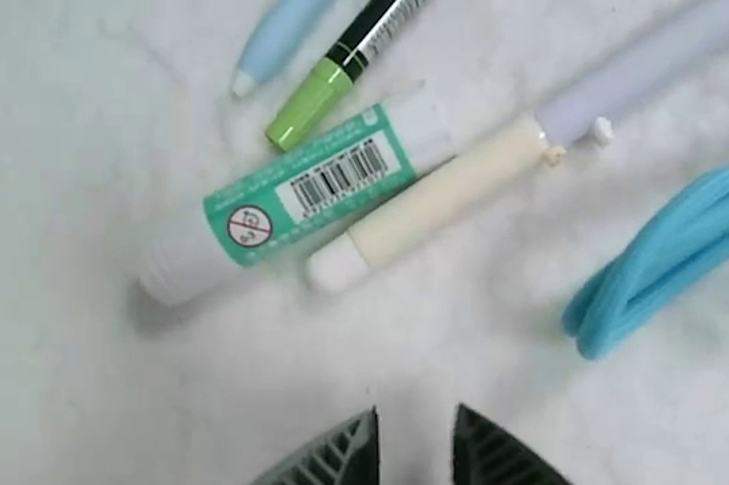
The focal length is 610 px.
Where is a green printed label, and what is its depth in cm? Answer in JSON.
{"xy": [350, 167], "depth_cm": 14.1}
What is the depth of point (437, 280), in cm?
14.8
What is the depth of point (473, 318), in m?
0.144
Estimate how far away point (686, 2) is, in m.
0.147
